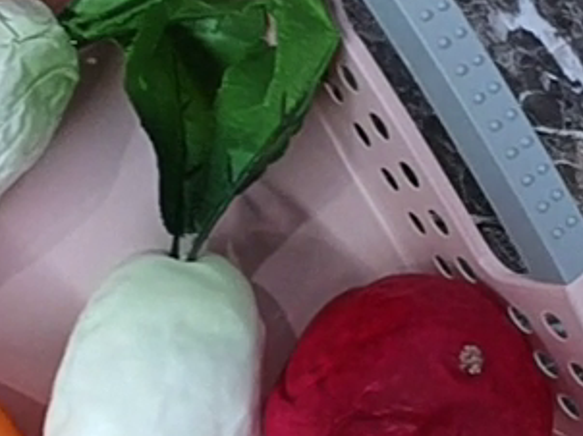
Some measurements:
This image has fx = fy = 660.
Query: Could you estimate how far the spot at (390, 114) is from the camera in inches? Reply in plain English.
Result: 6.1 inches from the camera.
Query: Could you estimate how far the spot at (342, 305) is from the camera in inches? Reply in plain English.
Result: 6.2 inches from the camera.
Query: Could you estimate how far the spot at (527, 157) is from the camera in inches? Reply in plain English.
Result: 4.9 inches from the camera.
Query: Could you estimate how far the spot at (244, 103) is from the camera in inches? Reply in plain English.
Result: 6.7 inches from the camera.
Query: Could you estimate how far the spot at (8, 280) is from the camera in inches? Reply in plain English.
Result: 7.4 inches from the camera.
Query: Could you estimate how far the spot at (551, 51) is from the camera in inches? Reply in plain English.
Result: 8.5 inches from the camera.
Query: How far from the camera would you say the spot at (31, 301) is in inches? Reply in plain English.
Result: Its depth is about 7.4 inches.
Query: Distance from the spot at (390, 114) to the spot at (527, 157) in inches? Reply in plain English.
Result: Somewhere around 1.6 inches.
